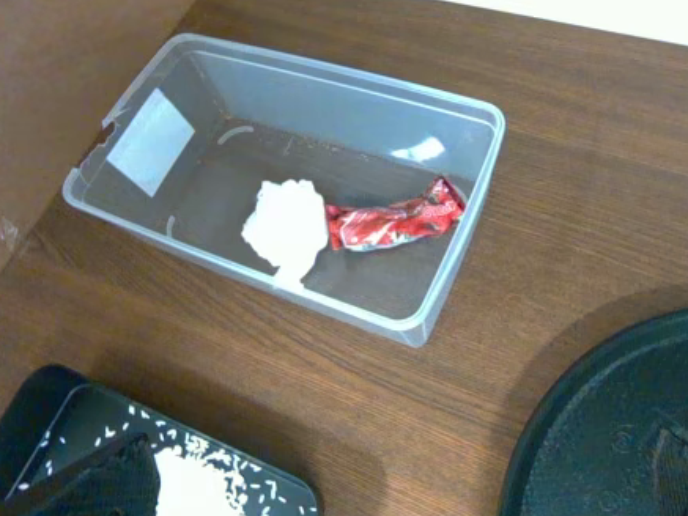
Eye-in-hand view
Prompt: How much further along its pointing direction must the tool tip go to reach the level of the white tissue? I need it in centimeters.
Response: Around 34.8 cm

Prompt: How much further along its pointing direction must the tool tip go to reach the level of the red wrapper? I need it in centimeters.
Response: Around 33.5 cm

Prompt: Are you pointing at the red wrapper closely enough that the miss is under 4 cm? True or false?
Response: False

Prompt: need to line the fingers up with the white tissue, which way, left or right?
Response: Left

